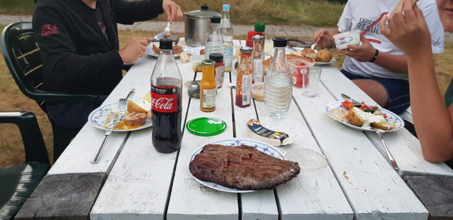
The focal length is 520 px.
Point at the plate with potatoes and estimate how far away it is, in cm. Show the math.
Position in the image: (364, 116)
Edges: (325, 109), (404, 124)
Span in pixels = √((404 − 325)² + (124 − 109)²) = 80 px
Real span ≈ 23.2 cm
Distance from the camera = focal length × real span ÷ span in pixels = 520 × 23.2 ÷ 80 = 150.8 cm
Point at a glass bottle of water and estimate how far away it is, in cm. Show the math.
Position in the image: (278, 82)
Edges: (277, 118), (279, 37)
Span in pixels = √((279 − 277)² + (118 − 37)²) = 81 px
Real span ≈ 24.4 cm
Distance from the camera = focal length × real span ÷ span in pixels = 520 × 24.4 ÷ 81 = 156.6 cm
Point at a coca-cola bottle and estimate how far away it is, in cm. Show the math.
Position in the image: (166, 101)
Edges: (165, 39), (167, 151)
Span in pixels = √((167 − 165)² + (151 − 39)²) = 112 px
Real span ≈ 28.3 cm
Distance from the camera = focal length × real span ÷ span in pixels = 520 × 28.3 ÷ 112 = 131.4 cm
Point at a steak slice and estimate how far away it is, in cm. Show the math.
Position in the image: (242, 167)
Edges: (190, 162), (298, 173)
Span in pixels = √((298 − 190)² + (173 − 162)²) = 109 px
Real span ≈ 25.2 cm
Distance from the camera = focal length × real span ÷ span in pixels = 520 × 25.2 ÷ 109 = 120.2 cm
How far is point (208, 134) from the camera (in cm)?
143.0
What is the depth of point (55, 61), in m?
1.789
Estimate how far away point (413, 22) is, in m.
1.372
